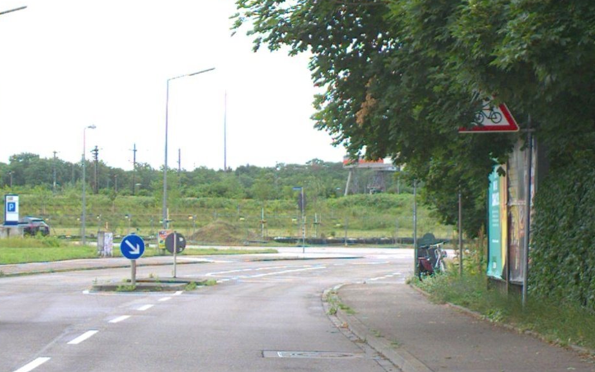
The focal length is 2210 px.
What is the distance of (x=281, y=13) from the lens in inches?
1167

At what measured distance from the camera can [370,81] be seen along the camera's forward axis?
3081 cm

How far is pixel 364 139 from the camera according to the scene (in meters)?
31.7

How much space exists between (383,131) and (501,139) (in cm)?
174

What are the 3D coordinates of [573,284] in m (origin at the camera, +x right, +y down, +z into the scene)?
(3.73, 1.33, 30.10)

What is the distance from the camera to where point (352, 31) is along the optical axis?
3077 cm

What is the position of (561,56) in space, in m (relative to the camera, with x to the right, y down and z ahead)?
(2.02, -0.98, 17.06)

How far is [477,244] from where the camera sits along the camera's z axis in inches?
1982

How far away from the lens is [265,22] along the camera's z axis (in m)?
29.6

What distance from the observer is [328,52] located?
31.5m

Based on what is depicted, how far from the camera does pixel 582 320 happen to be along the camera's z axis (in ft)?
86.1

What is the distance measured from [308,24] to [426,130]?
225 centimetres

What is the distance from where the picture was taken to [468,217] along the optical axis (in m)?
53.7

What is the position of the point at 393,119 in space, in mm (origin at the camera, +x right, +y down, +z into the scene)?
(1385, -952, 31836)
